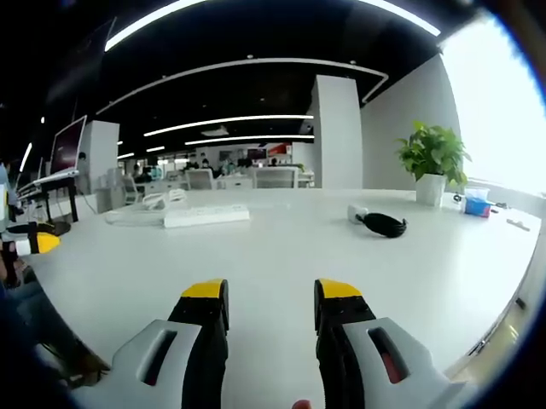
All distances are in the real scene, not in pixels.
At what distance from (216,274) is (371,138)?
12.411 ft

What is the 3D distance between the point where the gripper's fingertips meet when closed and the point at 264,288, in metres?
0.057

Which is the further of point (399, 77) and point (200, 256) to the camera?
point (399, 77)

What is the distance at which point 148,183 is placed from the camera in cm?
275.7

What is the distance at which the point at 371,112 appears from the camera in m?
2.901

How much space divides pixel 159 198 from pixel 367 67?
10.591 ft

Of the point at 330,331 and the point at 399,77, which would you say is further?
the point at 399,77

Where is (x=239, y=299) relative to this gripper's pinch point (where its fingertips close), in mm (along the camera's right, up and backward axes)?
(-42, -35, -24)

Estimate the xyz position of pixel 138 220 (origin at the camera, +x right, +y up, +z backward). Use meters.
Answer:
(-0.397, -0.048, -0.429)

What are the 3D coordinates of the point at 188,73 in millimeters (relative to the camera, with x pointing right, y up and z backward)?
(-1506, 2340, -2351)

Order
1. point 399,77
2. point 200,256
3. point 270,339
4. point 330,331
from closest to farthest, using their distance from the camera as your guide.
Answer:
point 330,331
point 270,339
point 200,256
point 399,77

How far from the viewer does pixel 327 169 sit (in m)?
2.794

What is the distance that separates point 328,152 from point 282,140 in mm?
2534

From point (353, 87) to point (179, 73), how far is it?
3.149m

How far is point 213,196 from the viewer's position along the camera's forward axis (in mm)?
875

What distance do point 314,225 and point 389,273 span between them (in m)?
0.232

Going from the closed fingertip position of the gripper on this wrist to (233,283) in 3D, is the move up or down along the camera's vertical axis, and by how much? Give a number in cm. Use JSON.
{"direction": "down", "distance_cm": 3.0}

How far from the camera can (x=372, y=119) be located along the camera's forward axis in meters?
2.914

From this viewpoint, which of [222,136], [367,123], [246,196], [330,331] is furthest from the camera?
[222,136]

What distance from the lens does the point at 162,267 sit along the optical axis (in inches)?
7.71

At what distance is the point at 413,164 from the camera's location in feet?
1.827

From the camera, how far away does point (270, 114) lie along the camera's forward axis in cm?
412.8

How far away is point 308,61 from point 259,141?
3.004m

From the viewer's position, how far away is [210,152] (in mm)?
5048

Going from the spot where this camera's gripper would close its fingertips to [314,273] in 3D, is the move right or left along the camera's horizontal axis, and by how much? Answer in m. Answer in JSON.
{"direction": "right", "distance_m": 0.038}

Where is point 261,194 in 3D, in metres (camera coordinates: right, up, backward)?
(-0.054, 0.047, -0.910)

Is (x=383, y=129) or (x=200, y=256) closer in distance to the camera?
(x=200, y=256)
